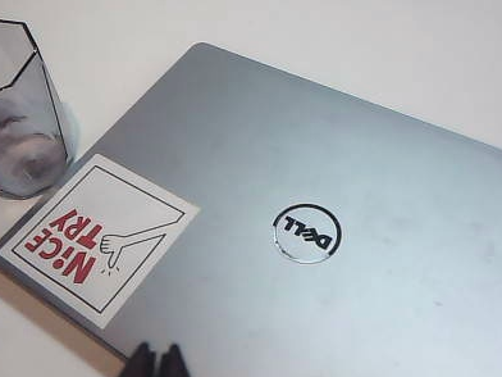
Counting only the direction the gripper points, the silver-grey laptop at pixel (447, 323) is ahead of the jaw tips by 15 cm.
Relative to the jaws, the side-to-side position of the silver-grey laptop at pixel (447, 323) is 12 cm right.
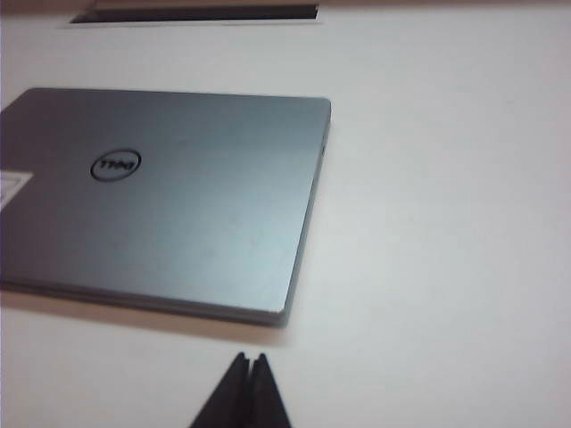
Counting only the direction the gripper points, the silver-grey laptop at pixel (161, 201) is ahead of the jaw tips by 19 cm.
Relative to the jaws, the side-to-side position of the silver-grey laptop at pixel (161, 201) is 9 cm left.
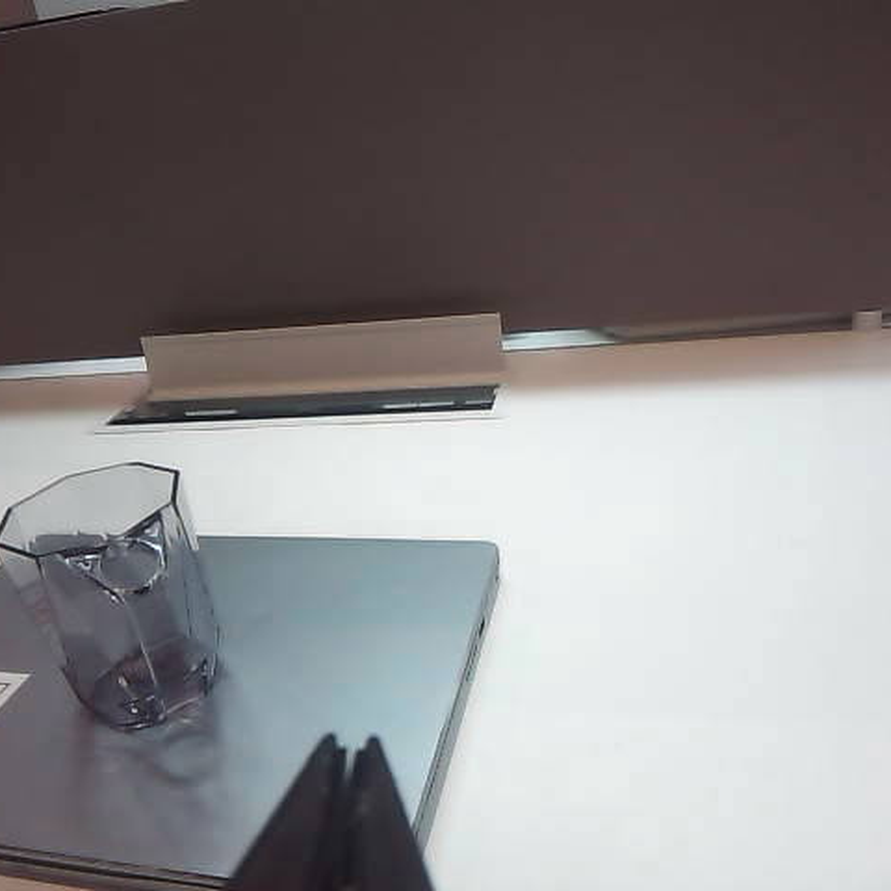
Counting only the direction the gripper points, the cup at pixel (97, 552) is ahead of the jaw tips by 20 cm.
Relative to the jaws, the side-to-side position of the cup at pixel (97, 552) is 13 cm left.
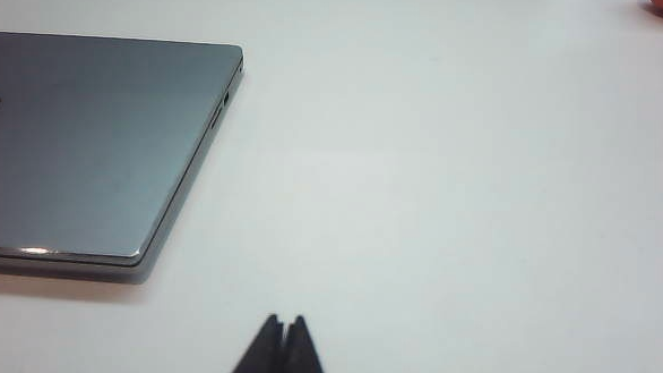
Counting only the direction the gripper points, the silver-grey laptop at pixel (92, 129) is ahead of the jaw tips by 22 cm.
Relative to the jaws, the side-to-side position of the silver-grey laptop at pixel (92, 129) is 15 cm left.
